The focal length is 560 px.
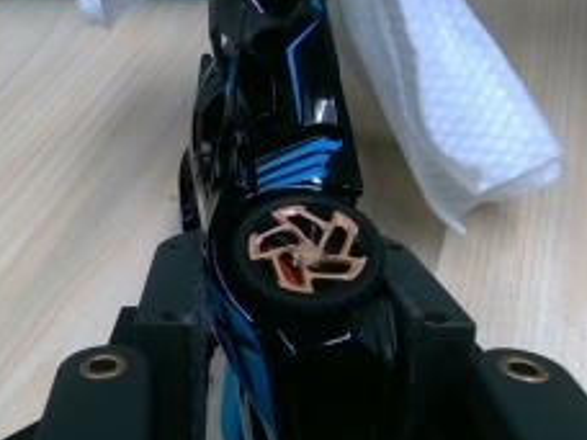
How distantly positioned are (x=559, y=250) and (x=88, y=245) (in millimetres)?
138

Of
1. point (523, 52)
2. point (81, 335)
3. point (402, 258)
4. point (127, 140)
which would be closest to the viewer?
point (402, 258)

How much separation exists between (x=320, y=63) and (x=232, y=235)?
0.04 m

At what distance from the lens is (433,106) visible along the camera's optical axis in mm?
153

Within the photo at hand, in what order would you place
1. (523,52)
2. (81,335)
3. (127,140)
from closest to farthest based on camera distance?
(81,335) → (127,140) → (523,52)

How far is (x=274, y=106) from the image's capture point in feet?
0.34

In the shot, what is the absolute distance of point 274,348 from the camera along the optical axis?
7.8 cm

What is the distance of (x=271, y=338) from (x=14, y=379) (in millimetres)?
100

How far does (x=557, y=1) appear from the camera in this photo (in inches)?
9.62

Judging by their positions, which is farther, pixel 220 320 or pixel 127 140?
pixel 127 140

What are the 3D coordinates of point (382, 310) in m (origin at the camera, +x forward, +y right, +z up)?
(0.083, 0.013, -0.013)

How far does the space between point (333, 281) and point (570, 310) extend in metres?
0.10

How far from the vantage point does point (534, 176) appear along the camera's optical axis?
0.16 meters

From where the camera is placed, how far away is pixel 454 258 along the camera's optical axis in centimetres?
16.4

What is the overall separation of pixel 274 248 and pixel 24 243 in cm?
12.2

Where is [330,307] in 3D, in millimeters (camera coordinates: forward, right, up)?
(79, 5, -12)

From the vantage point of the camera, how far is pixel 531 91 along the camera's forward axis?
0.685ft

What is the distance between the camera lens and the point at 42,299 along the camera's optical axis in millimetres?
159

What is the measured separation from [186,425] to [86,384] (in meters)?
0.02

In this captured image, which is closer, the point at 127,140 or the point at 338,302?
the point at 338,302

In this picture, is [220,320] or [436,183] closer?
[220,320]

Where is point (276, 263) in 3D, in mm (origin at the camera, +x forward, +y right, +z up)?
(83, -3, -6)

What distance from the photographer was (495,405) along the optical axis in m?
0.07
